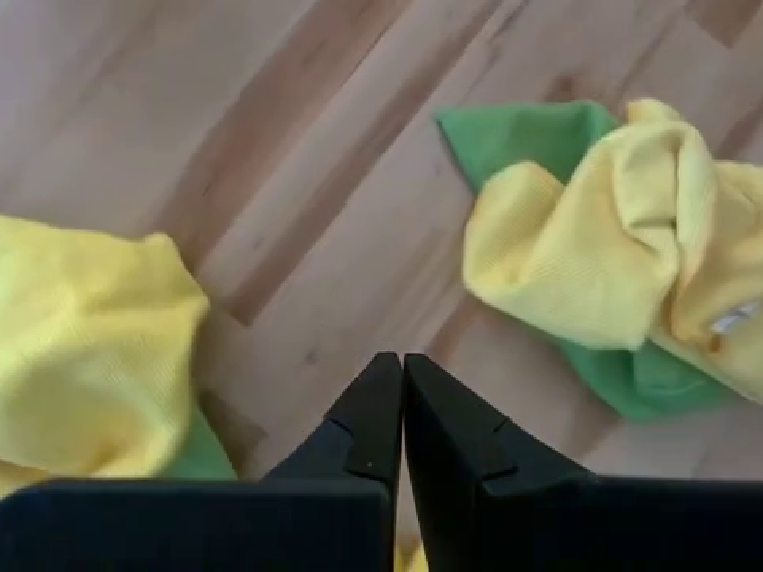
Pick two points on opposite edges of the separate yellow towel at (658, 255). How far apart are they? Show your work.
True span ≈ 10.6 cm
Endpoints: (628, 348), (699, 135)
Span in pixels = √((699 − 628)² + (348 − 135)²) = 225 px
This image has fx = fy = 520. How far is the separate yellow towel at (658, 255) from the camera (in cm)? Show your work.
Distance from the camera = focal length × true span / span in pixels = 520 × 10.6 / 225 = 24.5 cm
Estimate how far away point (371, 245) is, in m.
0.304
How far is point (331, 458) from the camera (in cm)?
6.3
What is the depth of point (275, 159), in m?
0.301
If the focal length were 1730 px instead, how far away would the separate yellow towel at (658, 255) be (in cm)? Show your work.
Distance from the camera = focal length × true span / span in pixels = 1730 × 10.6 / 225 = 81.5 cm
